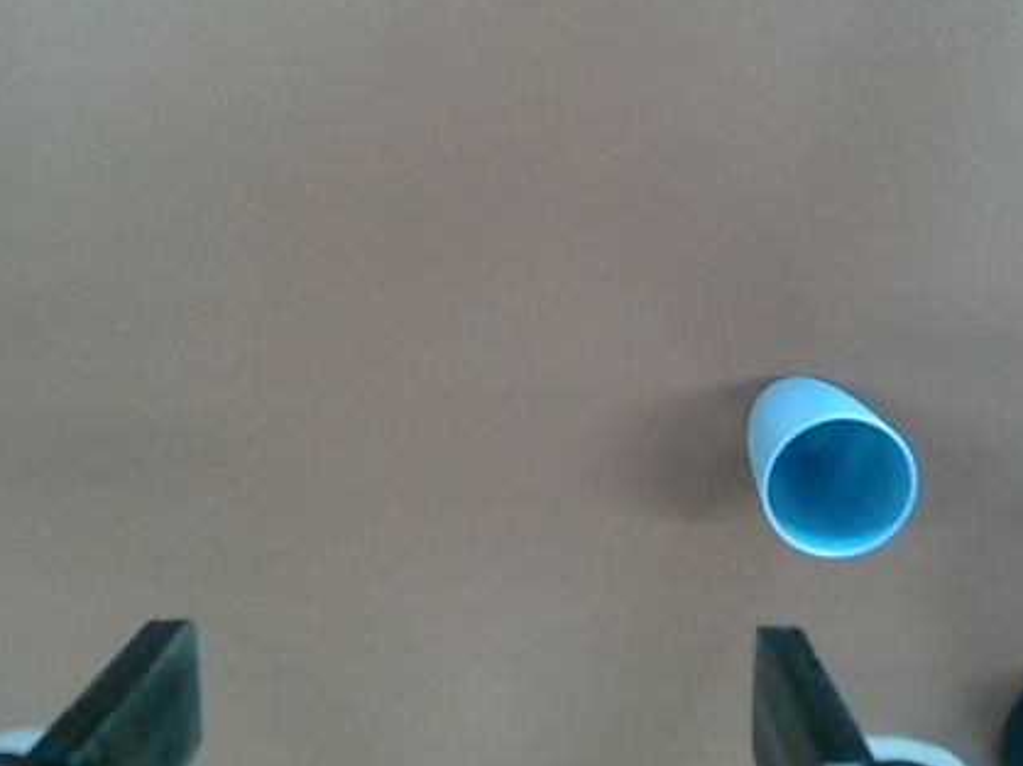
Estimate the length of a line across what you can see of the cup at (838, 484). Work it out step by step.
Real size ~ 10.2 cm
Edges: (750, 414), (897, 531)
Size in pixels = sqrt((897 - 750)**2 + (531 - 414)**2) = 188 px
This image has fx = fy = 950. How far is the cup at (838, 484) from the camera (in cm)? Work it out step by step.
Depth = focal length * real size / size in pixels = 950 * 10.2 / 188 = 51.5 cm
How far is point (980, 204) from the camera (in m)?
0.55
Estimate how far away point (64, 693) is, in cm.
64.3
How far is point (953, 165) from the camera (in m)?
0.54
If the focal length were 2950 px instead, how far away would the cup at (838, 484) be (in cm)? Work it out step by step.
Depth = focal length * real size / size in pixels = 2950 * 10.2 / 188 = 160.1 cm
